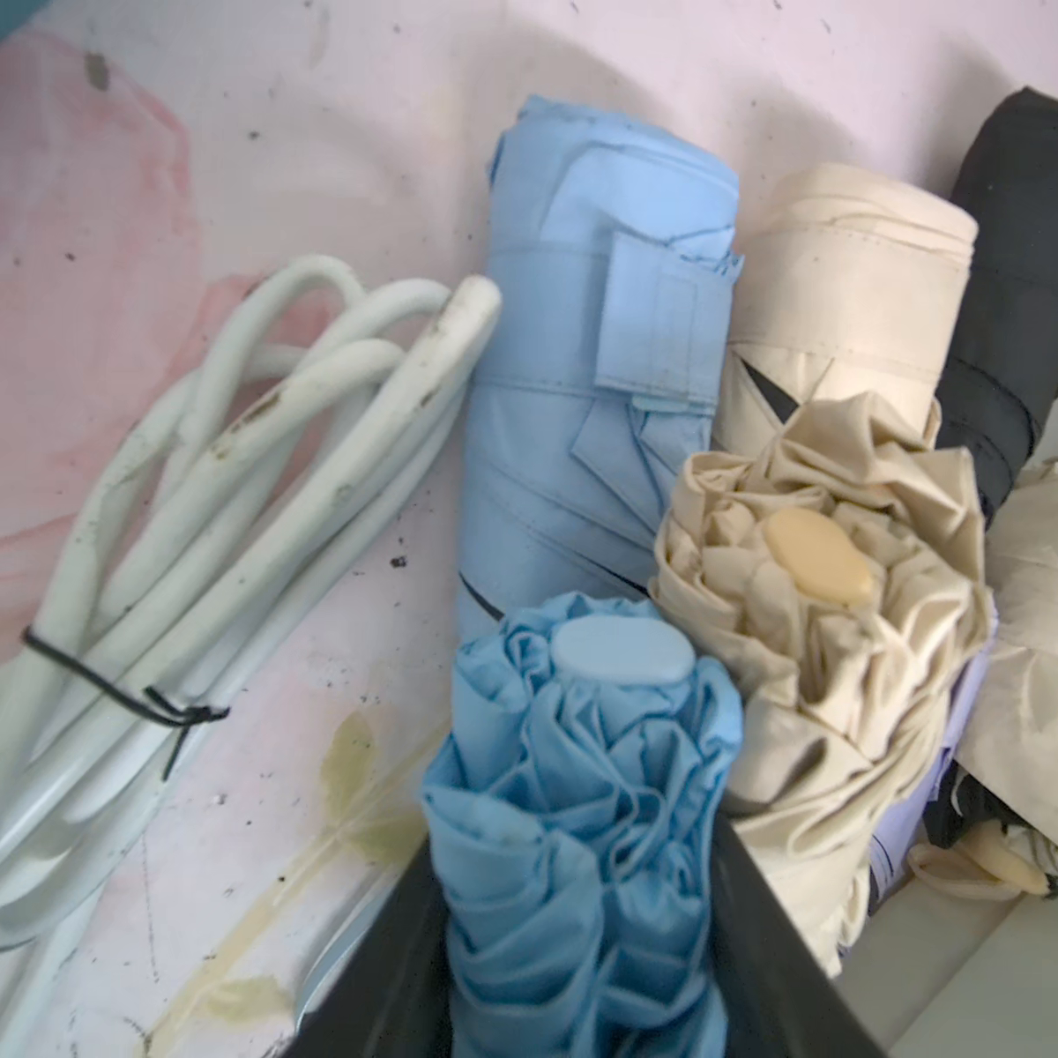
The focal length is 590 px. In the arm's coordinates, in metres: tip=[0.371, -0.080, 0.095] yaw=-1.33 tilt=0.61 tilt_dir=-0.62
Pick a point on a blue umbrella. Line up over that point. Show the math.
Blue umbrella: pixel (569, 807)
Where the gripper would land: (579, 850)
Gap right in the picture ≈ -0.012 m
Gap up in the picture ≈ 0.019 m
Picture right, in the arm's axes = (cos(yaw), sin(yaw)) = (cos(-1.33), sin(-1.33)) = (0.238, -0.971)
Picture up, in the arm's axes = (-sin(yaw), cos(yaw)) = (0.971, 0.238)
Move = gap right · picture right + gap up · picture up = -0.012 · (0.238, -0.971) + 0.019 · (0.971, 0.238) = (0.016, 0.016) m
Target = tip + move = (0.371, -0.080) + (0.016, 0.016) = (0.387, -0.064) m
Distance to move = √(0.016² + 0.016²) = 0.023 m
Already lined up (within 0.02 m)? 0.023 ≥ 0.02, so no
